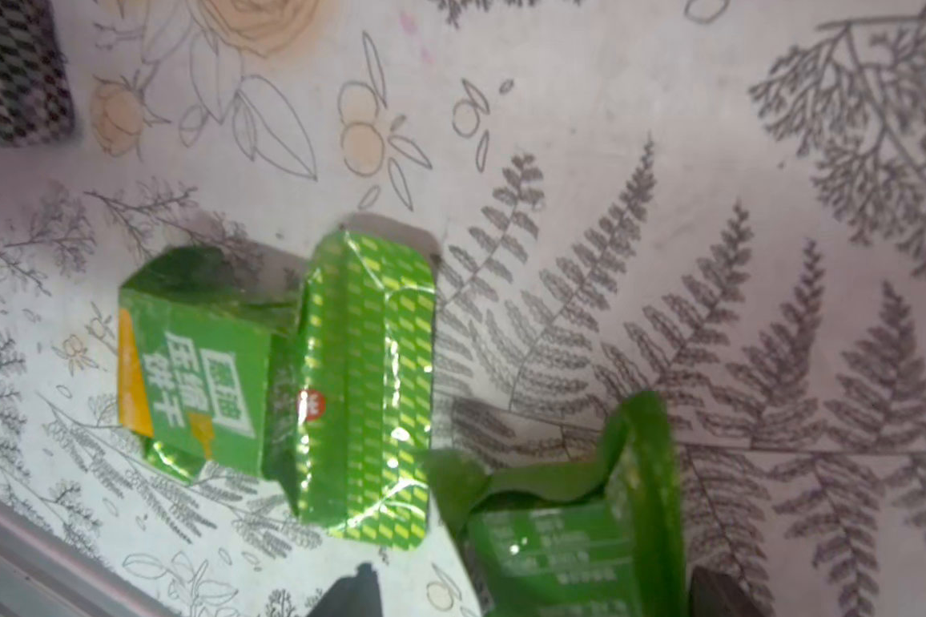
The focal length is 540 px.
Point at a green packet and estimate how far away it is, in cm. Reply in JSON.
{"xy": [285, 385], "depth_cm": 11.5}
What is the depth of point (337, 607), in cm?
8.7
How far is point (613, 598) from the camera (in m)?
0.094
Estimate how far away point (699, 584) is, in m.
0.094
